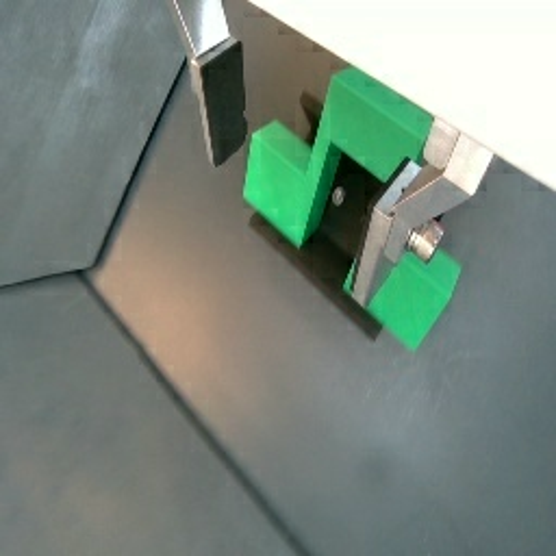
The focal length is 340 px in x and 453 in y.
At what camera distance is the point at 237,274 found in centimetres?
31.7

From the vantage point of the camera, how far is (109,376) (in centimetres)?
32.4

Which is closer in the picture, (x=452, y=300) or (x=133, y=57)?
(x=452, y=300)

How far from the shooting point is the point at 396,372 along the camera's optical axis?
0.269 metres

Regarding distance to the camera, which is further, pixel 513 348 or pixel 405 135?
pixel 513 348

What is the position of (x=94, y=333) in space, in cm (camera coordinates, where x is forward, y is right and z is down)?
(34.4, -18.1, 4.3)

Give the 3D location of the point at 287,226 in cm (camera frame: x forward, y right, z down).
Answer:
(26.7, 1.2, -3.0)

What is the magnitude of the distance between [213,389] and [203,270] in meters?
0.086

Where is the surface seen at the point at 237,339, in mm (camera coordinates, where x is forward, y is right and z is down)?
(314, -32, 43)

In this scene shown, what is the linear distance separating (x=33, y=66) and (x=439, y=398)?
409mm

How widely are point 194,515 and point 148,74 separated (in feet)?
1.014

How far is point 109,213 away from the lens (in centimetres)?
35.6

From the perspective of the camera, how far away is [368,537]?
0.884ft

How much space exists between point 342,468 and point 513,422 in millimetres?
128

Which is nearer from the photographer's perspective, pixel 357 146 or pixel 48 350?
pixel 357 146

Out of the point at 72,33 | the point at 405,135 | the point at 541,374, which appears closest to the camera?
the point at 405,135

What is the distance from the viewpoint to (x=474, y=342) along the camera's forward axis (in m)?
0.252

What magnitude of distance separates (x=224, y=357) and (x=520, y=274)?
9.58 inches

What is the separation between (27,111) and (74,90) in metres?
0.045

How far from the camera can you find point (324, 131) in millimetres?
217

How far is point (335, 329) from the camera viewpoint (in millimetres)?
286

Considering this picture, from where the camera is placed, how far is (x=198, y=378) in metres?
0.325

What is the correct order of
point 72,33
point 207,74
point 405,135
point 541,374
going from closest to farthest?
1. point 207,74
2. point 405,135
3. point 541,374
4. point 72,33
